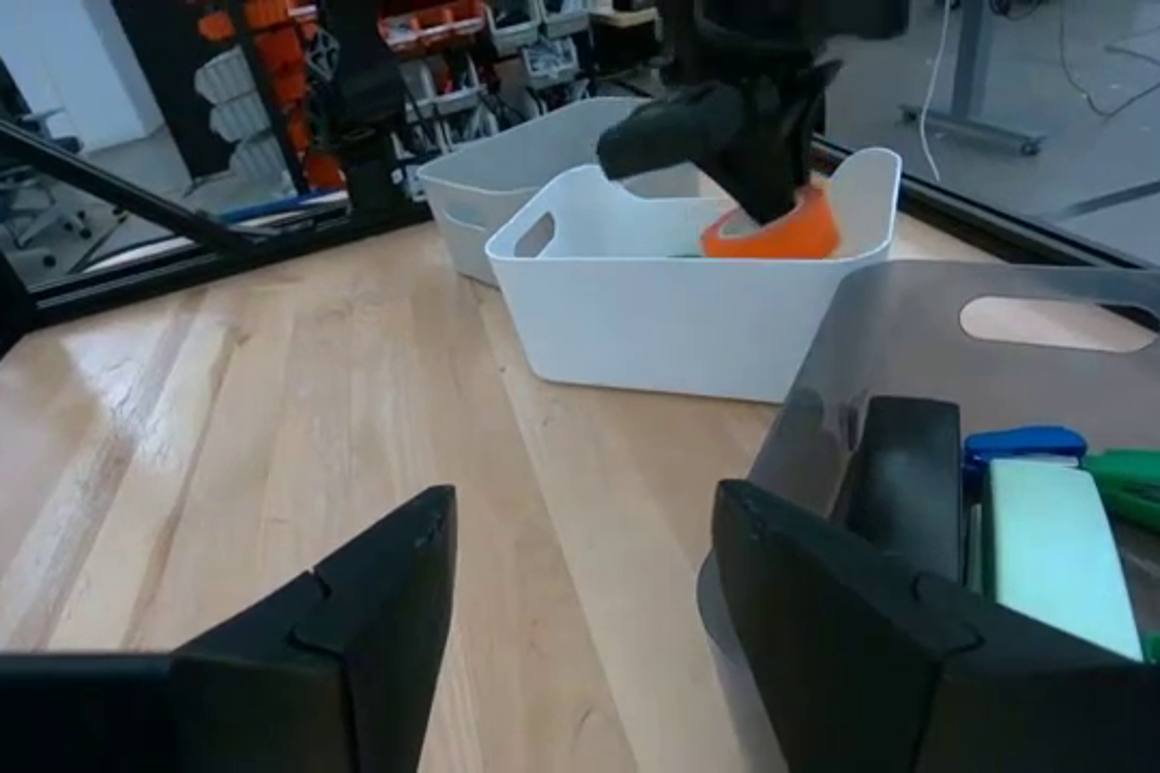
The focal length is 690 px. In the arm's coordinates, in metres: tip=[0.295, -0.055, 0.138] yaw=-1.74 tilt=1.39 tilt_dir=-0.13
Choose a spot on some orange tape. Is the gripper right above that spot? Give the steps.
Orange tape: pixel (802, 235)
Going straight down, the gripper lands: below the image
Offset right in the image ≈ 0.118 m
Offset up in the image ≈ 0.243 m
Image right, in the arm's axes = (cos(yaw), sin(yaw)) = (cos(-1.74), sin(-1.74)) = (-0.168, -0.986)
Image up, in the arm's axes = (-sin(yaw), cos(yaw)) = (0.986, -0.168)
Move = offset right × image right + offset up × image up = 0.118 × (-0.168, -0.986) + 0.243 × (0.986, -0.168) = (0.220, -0.157) m
New position = tip + move = (0.295, -0.055) + (0.220, -0.157) = (0.515, -0.212) m
Distance to move = √(0.220² + (-0.157)²) = 0.270 m
Lined up (within 0.02 m)? 0.270 ≥ 0.02, so no
